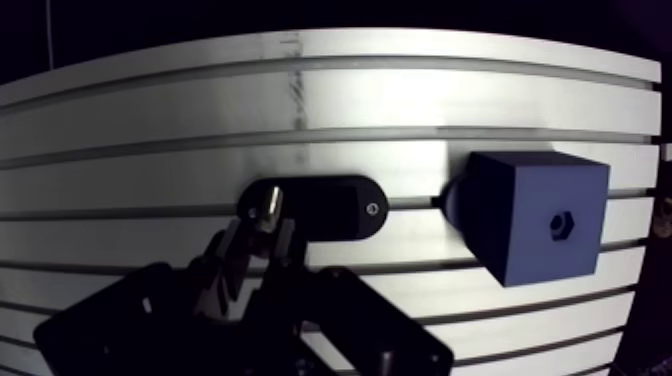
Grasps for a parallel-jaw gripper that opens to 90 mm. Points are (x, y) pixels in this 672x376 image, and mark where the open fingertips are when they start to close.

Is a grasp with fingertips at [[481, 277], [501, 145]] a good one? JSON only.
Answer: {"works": true}

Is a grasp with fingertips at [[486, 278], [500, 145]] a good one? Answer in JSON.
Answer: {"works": true}

